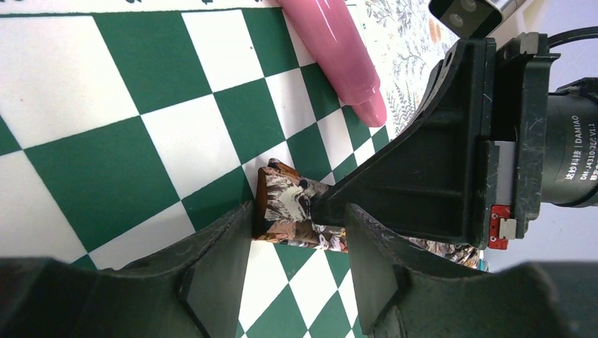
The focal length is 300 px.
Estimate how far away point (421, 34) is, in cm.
42.4
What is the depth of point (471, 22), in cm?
18.5
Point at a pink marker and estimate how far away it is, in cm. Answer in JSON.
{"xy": [320, 17], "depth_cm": 17.7}
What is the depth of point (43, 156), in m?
0.092
